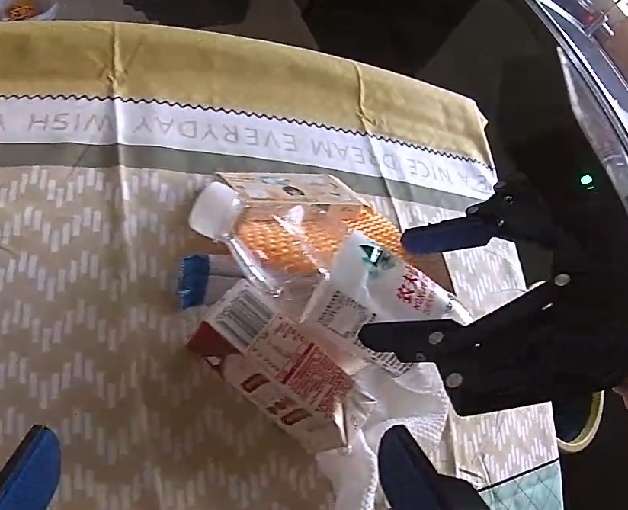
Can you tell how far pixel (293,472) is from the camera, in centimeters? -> 28.6 centimeters.
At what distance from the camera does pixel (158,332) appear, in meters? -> 0.283 meters.
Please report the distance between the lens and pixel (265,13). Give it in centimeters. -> 169.8 centimeters.
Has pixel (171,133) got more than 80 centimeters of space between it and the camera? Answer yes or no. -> No.
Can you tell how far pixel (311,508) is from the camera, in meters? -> 0.281 meters.
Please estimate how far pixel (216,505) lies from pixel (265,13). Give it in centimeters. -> 183.1 centimeters.
